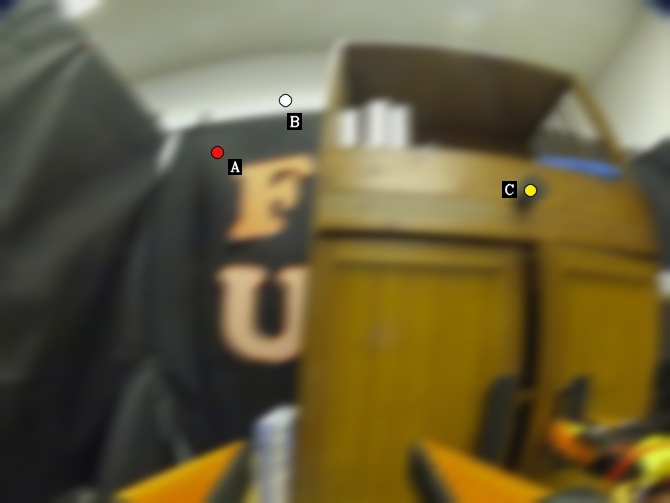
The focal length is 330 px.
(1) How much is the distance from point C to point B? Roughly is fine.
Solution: 134 cm
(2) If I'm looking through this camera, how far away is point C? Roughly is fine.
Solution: 34 cm
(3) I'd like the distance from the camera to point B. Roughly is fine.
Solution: 136 cm
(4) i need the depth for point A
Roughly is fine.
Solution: 110 cm
